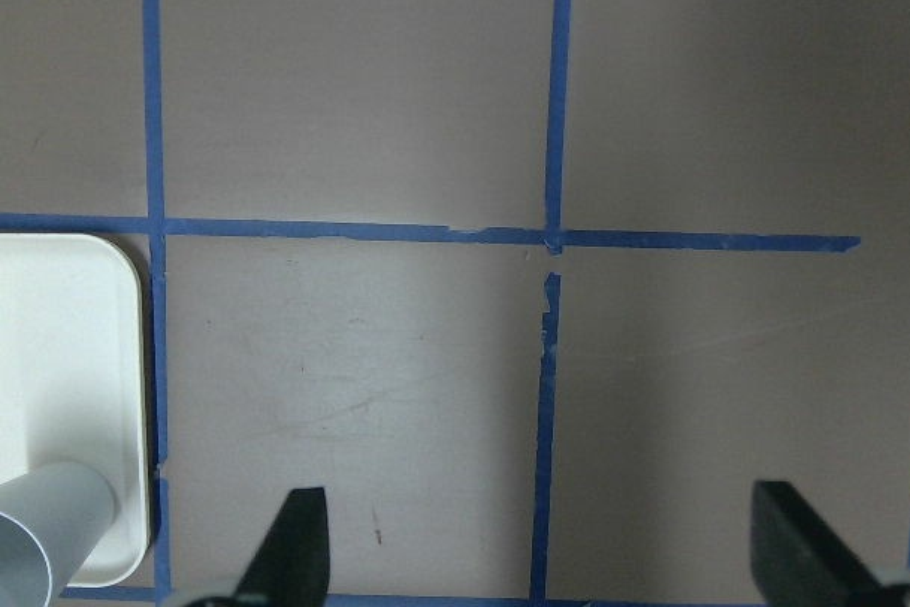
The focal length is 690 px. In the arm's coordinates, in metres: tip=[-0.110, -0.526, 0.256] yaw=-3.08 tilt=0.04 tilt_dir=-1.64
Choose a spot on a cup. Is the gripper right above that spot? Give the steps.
Cup: at (57, 509)
Spot straight below the gripper: (504, 314)
Offset right in the image: about -0.251 m
Offset up in the image: about -0.096 m
Image right, in the arm's axes = (cos(yaw), sin(yaw)) = (cos(-3.08), sin(-3.08)) = (-0.998, -0.062)
Image up, in the arm's axes = (-sin(yaw), cos(yaw)) = (0.062, -0.998)
Move = offset right * image right + offset up * image up = -0.251 * (-0.998, -0.062) + (-0.096) * (0.062, -0.998) = (0.245, 0.111) m
New position = tip + move = (-0.110, -0.526) + (0.245, 0.111) = (0.135, -0.415) m
Length of the move = sqrt(0.245^2 + 0.111^2) = 0.269 m
Lined up (within 0.02 m)? 0.269 >= 0.02, so no
